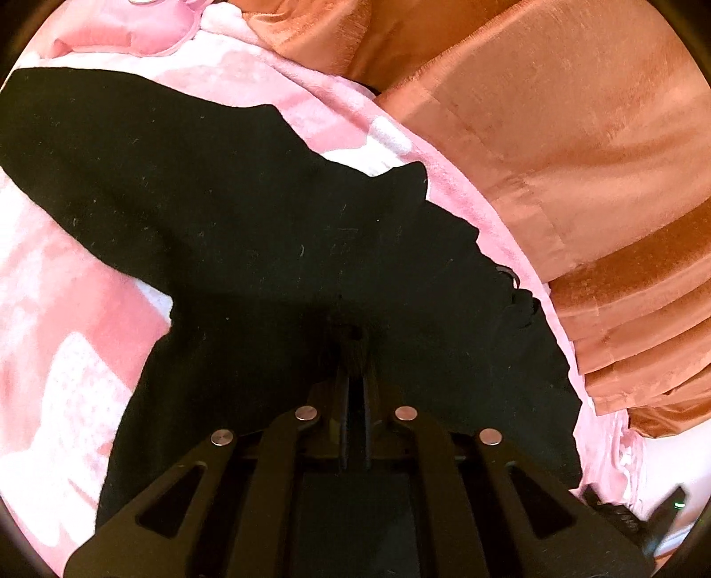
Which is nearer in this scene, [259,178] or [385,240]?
[259,178]

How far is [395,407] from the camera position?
8.3 cm

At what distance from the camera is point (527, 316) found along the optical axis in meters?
0.240

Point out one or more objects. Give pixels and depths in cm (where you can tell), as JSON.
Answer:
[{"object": "black garment", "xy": [249, 209], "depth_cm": 12.5}, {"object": "pink blanket", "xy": [58, 311]}]

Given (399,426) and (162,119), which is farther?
(162,119)

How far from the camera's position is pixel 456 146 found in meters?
0.222

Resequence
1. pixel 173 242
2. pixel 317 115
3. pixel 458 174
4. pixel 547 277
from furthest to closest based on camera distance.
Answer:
pixel 547 277 → pixel 458 174 → pixel 317 115 → pixel 173 242

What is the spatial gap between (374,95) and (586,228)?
0.281m

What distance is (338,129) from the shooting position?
0.673ft

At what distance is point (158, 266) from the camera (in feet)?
0.303

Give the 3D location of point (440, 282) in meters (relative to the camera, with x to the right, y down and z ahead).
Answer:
(0.060, -0.006, 0.186)

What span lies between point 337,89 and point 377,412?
251 millimetres

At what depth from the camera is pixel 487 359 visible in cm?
18.9

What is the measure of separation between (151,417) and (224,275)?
69 mm

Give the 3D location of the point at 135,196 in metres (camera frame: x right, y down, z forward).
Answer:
(-0.101, -0.043, 0.090)

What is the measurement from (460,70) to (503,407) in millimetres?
271

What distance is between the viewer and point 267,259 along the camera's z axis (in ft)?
0.416

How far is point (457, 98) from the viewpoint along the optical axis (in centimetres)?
17.6
